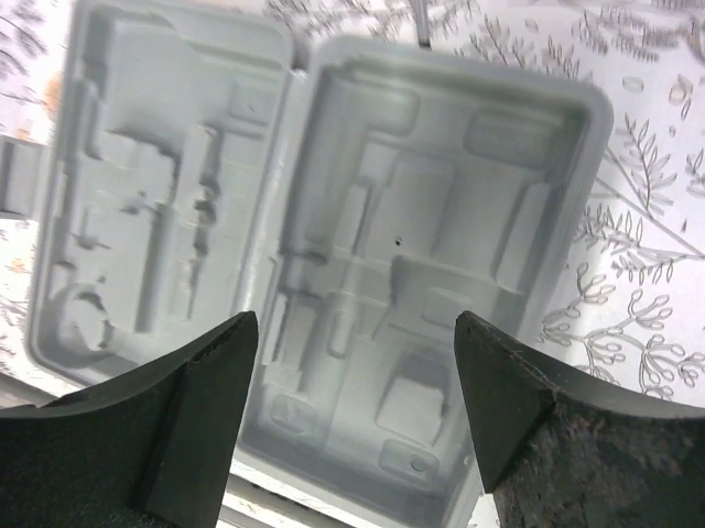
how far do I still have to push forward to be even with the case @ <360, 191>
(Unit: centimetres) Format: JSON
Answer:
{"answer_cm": 7.1}
